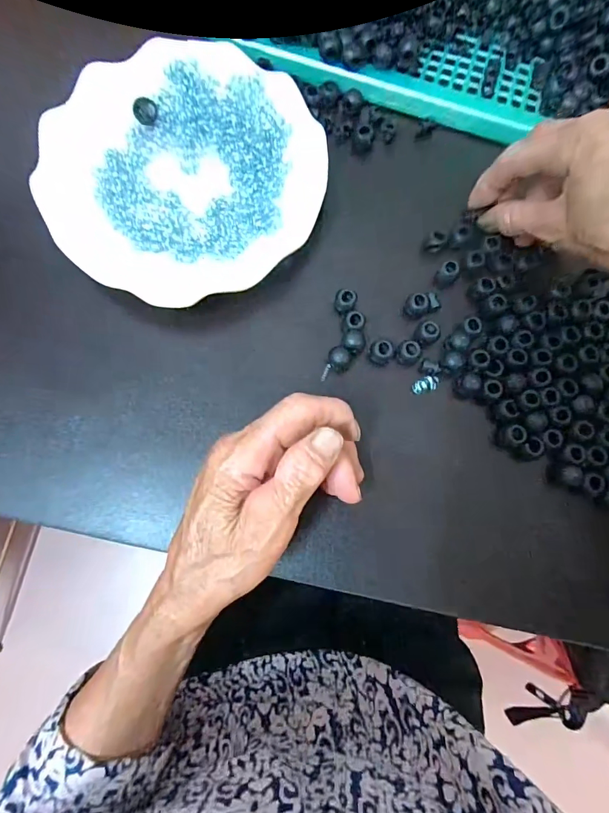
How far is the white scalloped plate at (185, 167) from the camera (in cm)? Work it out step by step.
Edges: (28, 177), (328, 177)
Real size ≈ 20.2 cm
Size in pixels = 328 - 28 = 300 px
Focal length ≈ 420 px
Depth = focal length · real size / size in pixels = 420 · 20.2 / 300 = 28.3 cm
